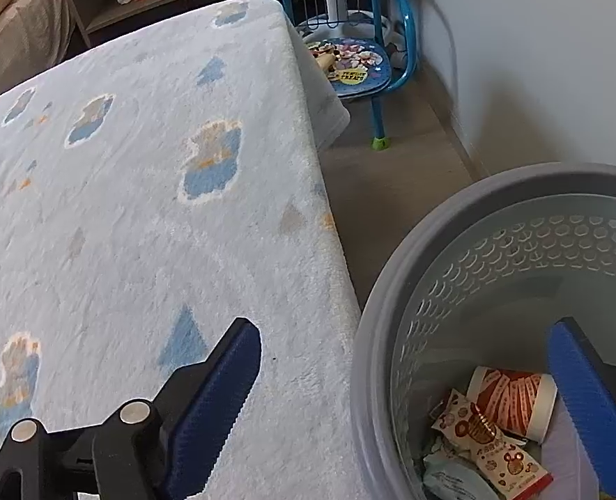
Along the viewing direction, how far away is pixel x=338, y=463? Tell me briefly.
From the viewpoint of this photo, pixel x=338, y=463 is 7.1 in away.
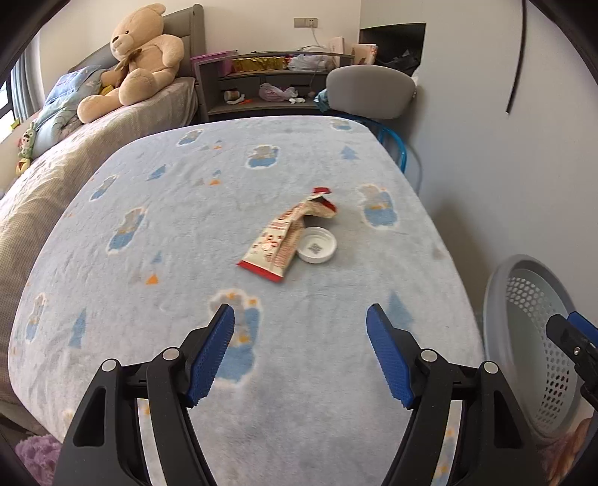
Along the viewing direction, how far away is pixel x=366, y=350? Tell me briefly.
From the viewpoint of this photo, pixel x=366, y=350 is 6.7 in away.
